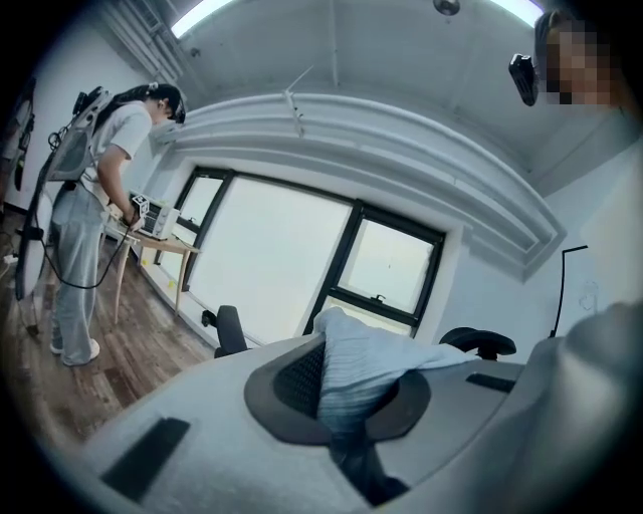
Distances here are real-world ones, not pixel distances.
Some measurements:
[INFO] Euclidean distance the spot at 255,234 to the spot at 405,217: 1.5 m
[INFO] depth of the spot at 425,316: 1.1 m
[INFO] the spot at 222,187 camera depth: 1.6 m
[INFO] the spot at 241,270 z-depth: 1.4 m
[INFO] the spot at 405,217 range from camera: 1.3 m
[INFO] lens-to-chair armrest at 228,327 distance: 0.4 m
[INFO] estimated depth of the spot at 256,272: 1.4 m
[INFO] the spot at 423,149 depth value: 0.8 m
